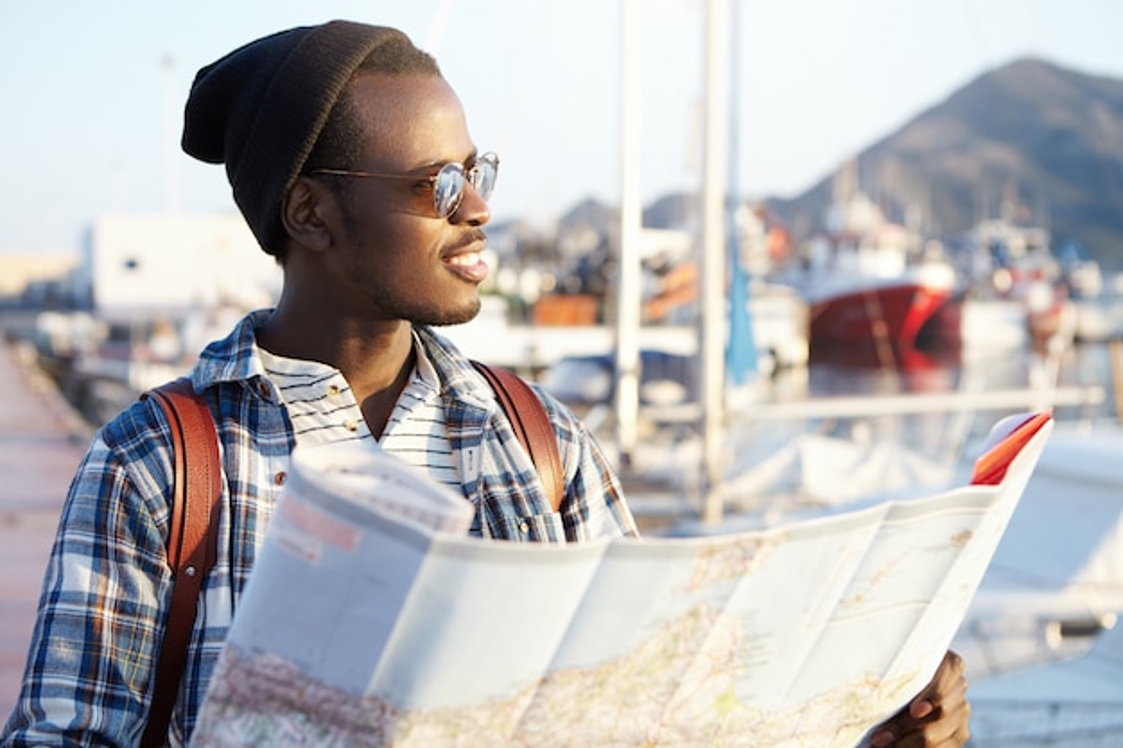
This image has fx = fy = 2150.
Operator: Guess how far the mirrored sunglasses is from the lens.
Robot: around 217 centimeters
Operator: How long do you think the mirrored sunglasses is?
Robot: around 19 centimeters
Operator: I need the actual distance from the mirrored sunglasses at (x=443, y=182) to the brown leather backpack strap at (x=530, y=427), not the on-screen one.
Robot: around 28 centimeters
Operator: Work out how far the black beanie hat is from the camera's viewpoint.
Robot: around 212 centimeters
